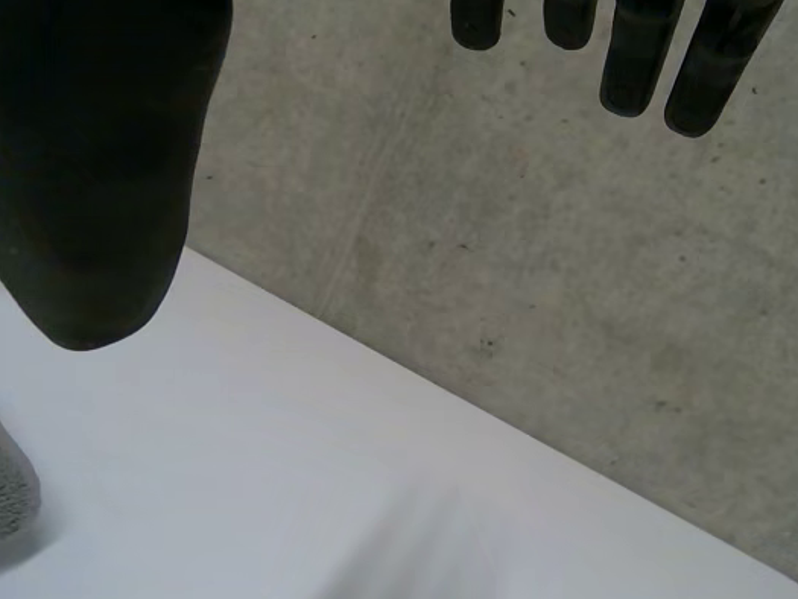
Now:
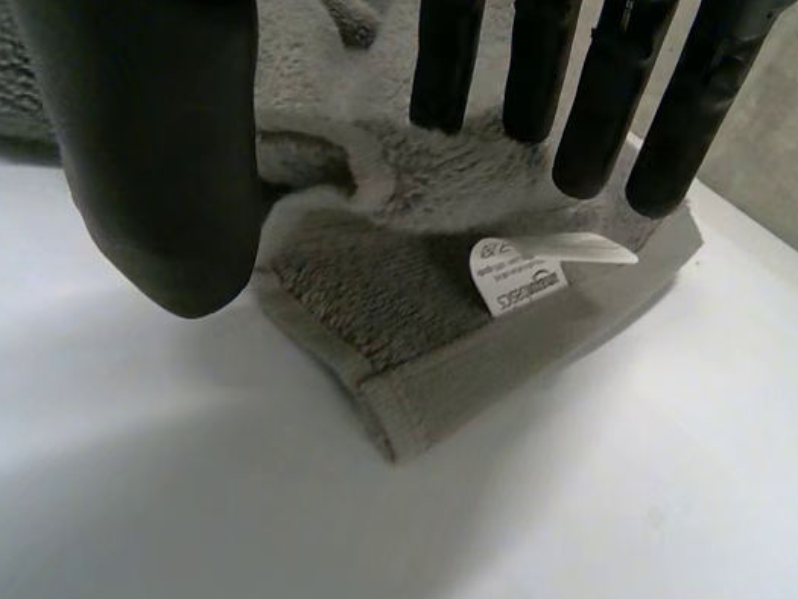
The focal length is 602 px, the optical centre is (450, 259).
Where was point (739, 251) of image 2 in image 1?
[344, 398]
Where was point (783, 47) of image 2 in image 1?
[364, 222]
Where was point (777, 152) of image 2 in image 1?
[379, 298]
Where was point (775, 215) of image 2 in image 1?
[389, 345]
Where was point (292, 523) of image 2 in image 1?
out of view
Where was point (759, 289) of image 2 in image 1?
[345, 436]
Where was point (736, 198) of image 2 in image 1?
[361, 336]
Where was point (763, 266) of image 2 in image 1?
[362, 406]
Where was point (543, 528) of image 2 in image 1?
out of view
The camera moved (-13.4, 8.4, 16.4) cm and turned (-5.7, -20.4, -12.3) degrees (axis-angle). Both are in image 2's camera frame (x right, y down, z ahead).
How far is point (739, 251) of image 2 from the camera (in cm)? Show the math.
Same point in image 1: (344, 398)
Lens distortion: small
Corrected for the turn = (344, 398) rotated by (5.7, 20.4, 12.3) degrees = (539, 333)
Shift in x = 539 - 739 = -200 px
Pixels from centre = 539 - 450 = 89 px
Depth = (focal length * move right - pixels from centre * move ahead) / shift = (602 * (-13.4) - 89 * 16.4) / (-200) = (-8066.8 - 1459.6) / (-200) = -9526.4 / (-200) = 47.6 cm
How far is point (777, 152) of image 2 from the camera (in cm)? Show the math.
Same point in image 1: (379, 298)
Lens distortion: small
Corrected for the turn = (379, 298) rotated by (5.7, 20.4, 12.3) degrees = (595, 245)
Shift in x = 595 - 777 = -182 px
Pixels from centre = 595 - 450 = 145 px
Depth = (focal length * move right - pixels from centre * move ahead) / shift = (602 * (-13.4) - 145 * 16.4) / (-182) = (-8066.8 - 2378) / (-182) = -10444.8 / (-182) = 57.4 cm
